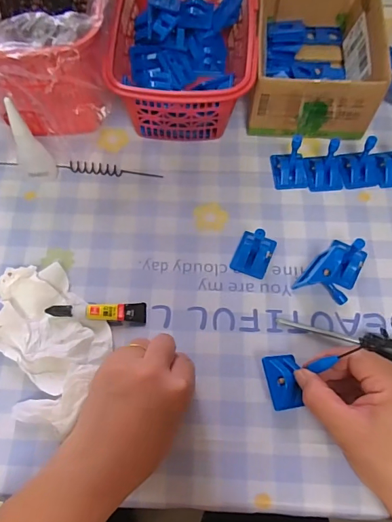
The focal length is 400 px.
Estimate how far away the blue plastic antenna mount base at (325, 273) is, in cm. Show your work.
Opposite edges: (362, 239), (333, 300)
True span ≈ 6.3 cm
Span in the image = √((362 − 333)² + (300 − 239)²) = 68 px
Depth = focal length × true span / span in the image = 400 × 6.3 / 68 = 37.1 cm
